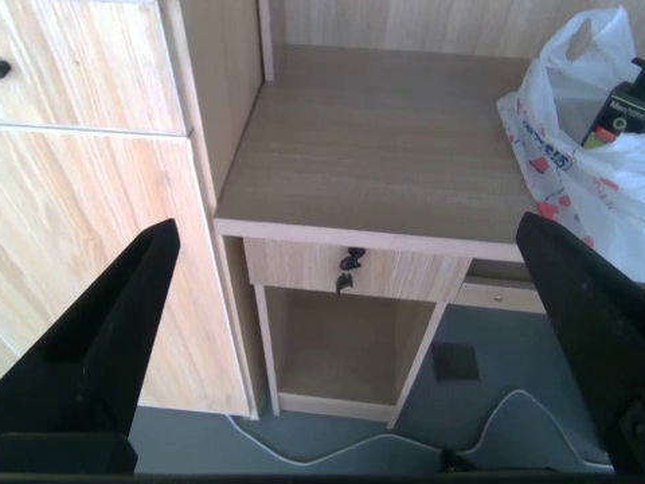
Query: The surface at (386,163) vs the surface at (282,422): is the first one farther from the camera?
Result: No.
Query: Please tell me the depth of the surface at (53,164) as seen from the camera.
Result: 488 millimetres.
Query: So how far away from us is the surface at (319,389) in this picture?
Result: 1001 millimetres.
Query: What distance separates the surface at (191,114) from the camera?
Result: 446 millimetres.
